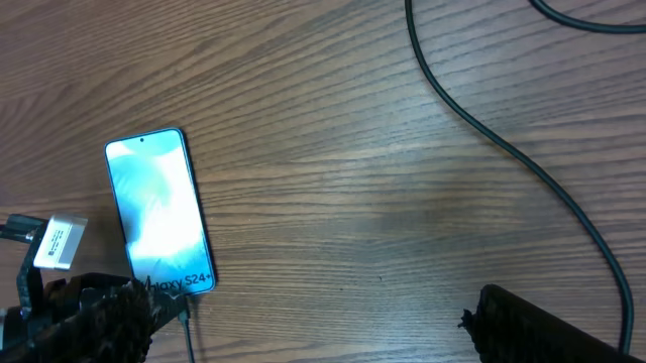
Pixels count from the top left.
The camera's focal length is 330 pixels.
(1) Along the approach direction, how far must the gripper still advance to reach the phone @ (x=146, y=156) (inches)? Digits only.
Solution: 9.0
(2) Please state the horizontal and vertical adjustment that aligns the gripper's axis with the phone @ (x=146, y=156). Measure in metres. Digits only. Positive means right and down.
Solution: [-0.173, 0.042]
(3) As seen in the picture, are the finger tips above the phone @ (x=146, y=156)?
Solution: no
